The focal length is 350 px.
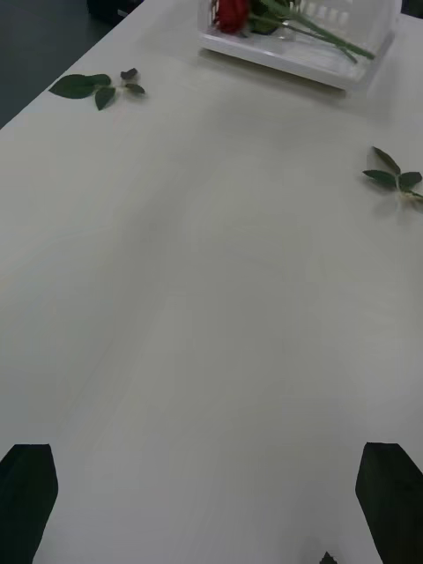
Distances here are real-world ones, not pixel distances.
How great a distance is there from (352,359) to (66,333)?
1.086 ft

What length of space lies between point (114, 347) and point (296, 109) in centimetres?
53.0

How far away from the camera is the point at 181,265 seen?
444mm

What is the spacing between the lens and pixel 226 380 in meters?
0.379

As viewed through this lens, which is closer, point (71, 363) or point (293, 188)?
point (71, 363)

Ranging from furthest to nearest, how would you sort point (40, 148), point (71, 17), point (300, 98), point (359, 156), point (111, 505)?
1. point (71, 17)
2. point (300, 98)
3. point (359, 156)
4. point (40, 148)
5. point (111, 505)

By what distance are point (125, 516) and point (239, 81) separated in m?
0.700

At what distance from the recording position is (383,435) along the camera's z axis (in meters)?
0.368

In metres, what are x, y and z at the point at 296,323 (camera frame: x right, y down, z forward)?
(0.106, 0.051, 0.421)

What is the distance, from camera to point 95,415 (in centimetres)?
34.9

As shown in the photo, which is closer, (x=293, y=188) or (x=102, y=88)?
(x=293, y=188)

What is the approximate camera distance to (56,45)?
6.335ft

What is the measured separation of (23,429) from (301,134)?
58.9cm

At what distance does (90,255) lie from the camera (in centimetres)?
43.8

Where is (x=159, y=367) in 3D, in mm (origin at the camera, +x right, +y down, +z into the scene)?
(-54, 93, 379)

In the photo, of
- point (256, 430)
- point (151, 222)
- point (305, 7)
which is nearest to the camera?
point (256, 430)

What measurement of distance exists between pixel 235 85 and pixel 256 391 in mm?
558

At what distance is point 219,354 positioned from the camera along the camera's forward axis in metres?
0.392

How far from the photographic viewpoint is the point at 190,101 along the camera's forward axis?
1.994 feet

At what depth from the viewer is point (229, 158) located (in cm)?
54.9

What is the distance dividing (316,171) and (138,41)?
453mm

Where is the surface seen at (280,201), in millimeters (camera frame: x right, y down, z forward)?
(106, -121, 515)

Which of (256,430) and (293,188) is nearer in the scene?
(256,430)
